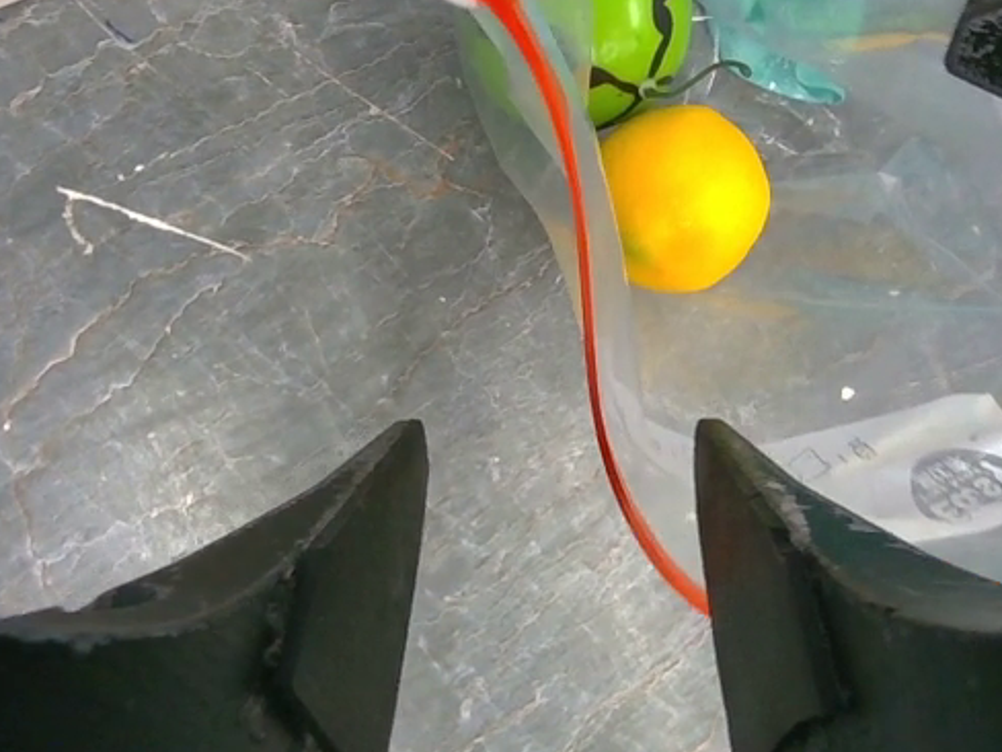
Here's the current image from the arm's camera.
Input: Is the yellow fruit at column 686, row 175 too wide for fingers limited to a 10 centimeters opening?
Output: No
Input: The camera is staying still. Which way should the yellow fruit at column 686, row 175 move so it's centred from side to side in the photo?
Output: Left
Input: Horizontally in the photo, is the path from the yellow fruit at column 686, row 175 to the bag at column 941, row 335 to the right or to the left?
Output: Right
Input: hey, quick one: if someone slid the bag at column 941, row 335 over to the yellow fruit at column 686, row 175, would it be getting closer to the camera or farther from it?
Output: Closer
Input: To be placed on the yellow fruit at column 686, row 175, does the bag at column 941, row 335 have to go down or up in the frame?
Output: Up
